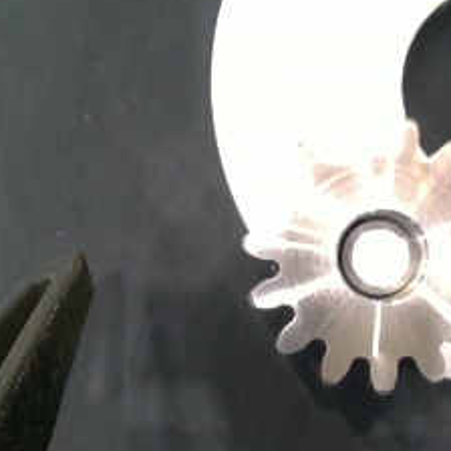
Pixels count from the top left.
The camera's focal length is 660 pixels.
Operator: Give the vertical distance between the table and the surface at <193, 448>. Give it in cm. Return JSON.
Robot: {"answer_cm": 0.0}
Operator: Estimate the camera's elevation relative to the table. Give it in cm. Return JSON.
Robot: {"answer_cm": 15.3}
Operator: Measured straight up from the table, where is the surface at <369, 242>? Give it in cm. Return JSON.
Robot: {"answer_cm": 4.2}
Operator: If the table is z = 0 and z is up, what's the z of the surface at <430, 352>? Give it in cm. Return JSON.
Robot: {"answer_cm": 4.5}
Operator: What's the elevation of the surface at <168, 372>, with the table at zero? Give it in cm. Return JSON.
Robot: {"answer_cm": 0.0}
